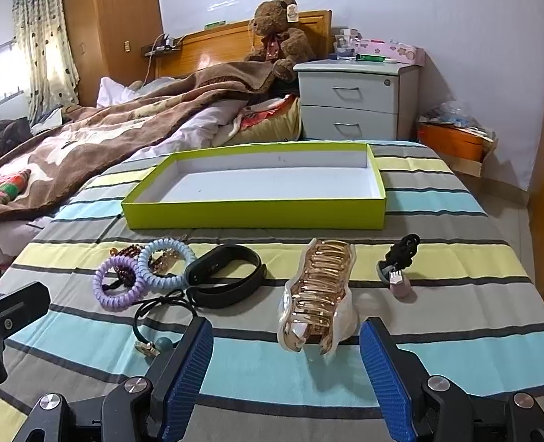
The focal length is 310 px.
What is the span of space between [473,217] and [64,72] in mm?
3030

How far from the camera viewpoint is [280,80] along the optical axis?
47.92 inches

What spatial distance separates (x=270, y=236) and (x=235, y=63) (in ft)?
3.92

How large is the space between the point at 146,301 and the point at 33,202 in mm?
637

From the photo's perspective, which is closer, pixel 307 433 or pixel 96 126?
pixel 307 433

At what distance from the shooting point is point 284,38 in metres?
1.19

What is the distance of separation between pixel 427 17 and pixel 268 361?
4.983 ft

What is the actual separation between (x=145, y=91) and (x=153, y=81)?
48.2cm

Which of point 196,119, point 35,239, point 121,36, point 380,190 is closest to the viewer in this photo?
point 380,190

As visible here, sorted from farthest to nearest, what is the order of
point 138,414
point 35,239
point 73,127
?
point 73,127, point 35,239, point 138,414

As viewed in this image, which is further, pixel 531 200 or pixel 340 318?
pixel 531 200

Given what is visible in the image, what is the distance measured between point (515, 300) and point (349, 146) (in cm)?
27.8

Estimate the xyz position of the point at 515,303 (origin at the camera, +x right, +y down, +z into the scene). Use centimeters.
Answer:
(18.9, 6.0, 17.9)

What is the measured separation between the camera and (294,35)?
46.17 inches

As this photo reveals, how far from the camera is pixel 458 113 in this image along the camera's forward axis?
110.4 centimetres

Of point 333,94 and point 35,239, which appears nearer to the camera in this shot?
point 35,239

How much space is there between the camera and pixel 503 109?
40.97 inches

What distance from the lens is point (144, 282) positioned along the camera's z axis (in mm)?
246

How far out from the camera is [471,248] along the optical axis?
9.42 inches

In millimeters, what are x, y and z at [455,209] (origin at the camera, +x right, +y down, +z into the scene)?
(198, -16, 293)

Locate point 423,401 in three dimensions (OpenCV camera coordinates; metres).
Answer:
(0.041, 0.048, 0.065)

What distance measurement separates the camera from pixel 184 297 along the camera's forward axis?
0.768 ft

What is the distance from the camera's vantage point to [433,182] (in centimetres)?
35.0
